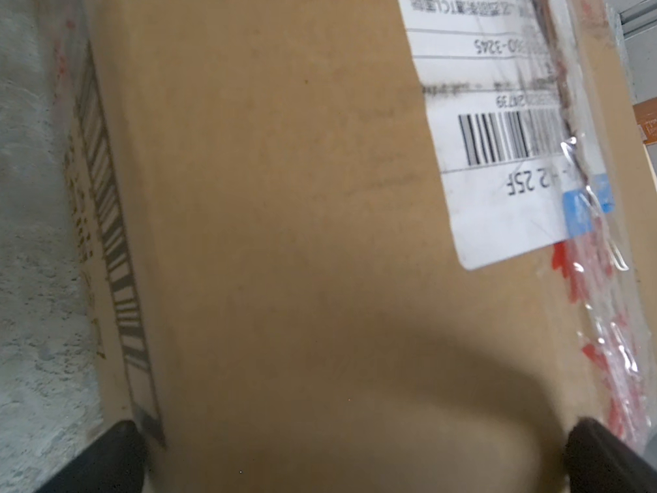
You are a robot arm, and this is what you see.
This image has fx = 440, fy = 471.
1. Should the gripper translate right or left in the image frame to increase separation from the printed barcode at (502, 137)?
left
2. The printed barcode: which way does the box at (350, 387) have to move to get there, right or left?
right
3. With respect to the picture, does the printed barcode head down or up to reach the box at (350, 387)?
down
